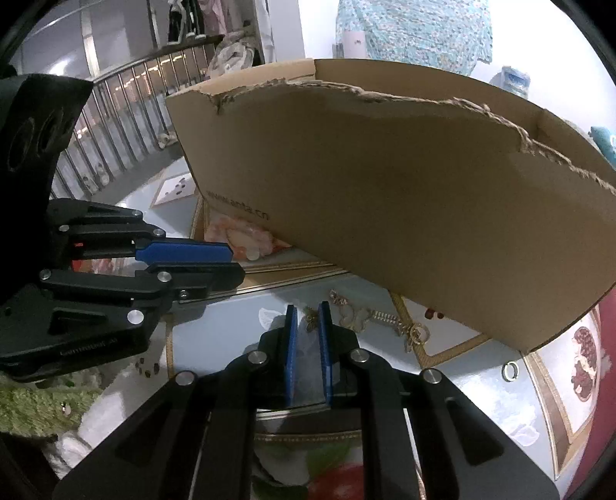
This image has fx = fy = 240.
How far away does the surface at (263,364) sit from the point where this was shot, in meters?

Roughly 0.08 meters.

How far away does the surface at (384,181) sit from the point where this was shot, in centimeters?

Roughly 9 centimeters from the viewpoint.

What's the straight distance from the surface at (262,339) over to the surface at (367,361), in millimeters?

It comes to 44 millimeters.

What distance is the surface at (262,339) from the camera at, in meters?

Roughly 0.09 meters from the viewpoint.

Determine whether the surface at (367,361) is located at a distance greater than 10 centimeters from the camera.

Nope.

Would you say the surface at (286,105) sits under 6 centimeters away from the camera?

Nope.

